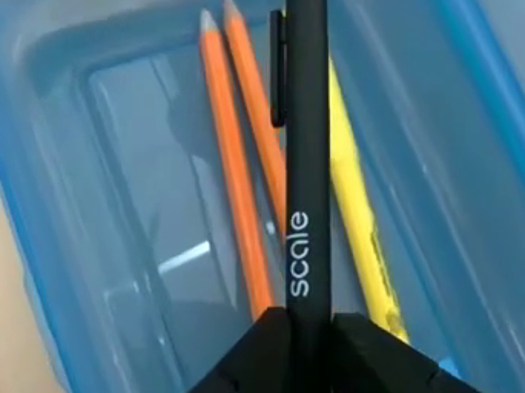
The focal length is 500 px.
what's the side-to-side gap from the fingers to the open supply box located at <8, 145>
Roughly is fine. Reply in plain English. To be in line with the open supply box located at <8, 145>, the fingertips should slide 4 inches left.
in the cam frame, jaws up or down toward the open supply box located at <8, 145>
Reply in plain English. In my own camera frame, to point at the open supply box located at <8, 145> I have to go up.
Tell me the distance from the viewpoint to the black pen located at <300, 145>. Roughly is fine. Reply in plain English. Seen from the camera, the black pen located at <300, 145> lies at a depth of 4 inches.
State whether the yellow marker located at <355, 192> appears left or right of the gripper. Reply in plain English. To reach the yellow marker located at <355, 192>, the hand has to go right.
